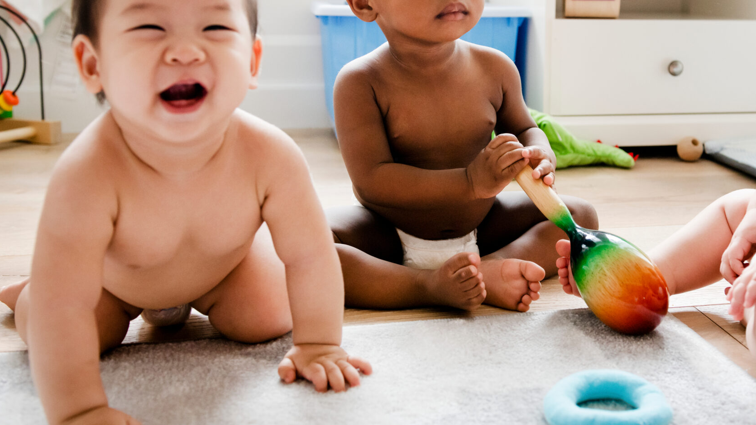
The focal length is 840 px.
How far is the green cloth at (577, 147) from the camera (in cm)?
158.2
